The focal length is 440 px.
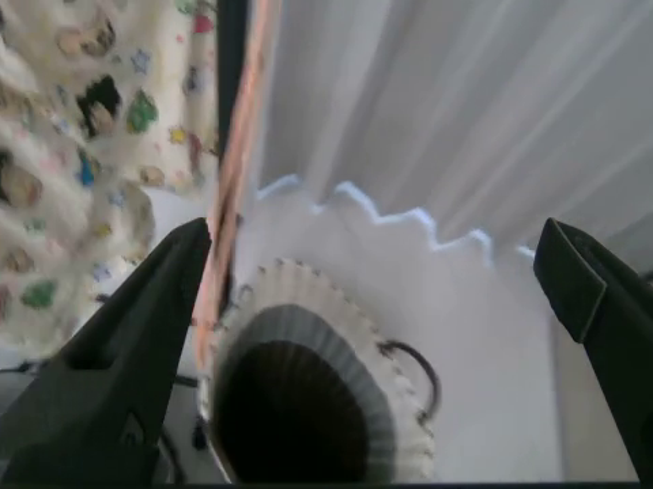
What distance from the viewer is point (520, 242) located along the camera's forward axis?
4.503ft

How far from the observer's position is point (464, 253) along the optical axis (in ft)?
4.564

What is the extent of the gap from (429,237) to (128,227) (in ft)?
3.346

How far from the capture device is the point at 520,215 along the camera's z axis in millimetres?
1269

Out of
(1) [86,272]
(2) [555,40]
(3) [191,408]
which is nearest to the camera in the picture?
(1) [86,272]

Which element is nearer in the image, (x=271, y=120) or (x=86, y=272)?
(x=86, y=272)

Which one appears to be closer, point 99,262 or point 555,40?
point 99,262

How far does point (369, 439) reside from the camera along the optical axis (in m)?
0.928

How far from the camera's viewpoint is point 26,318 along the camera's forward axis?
46.6 centimetres

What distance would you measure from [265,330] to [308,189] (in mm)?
517

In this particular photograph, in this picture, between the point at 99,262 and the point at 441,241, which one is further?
the point at 441,241

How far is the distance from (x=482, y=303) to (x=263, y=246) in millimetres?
680

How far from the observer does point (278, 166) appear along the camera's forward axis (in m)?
1.256

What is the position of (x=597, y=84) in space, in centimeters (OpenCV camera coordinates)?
(55.2, -32.6, 86.8)

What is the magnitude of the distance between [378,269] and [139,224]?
33.12 inches

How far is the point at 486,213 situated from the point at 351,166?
43.2 cm

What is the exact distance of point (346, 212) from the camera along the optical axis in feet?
4.418

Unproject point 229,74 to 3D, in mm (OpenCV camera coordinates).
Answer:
(-72, -127, 329)

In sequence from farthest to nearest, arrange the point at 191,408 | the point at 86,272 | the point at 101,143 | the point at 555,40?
the point at 191,408 → the point at 555,40 → the point at 86,272 → the point at 101,143

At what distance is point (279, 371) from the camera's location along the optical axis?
102.2cm

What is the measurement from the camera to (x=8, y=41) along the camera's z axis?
0.956ft

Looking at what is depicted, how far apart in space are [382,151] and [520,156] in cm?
34.7

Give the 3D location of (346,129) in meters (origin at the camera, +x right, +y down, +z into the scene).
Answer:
(0.047, -0.277, 1.057)
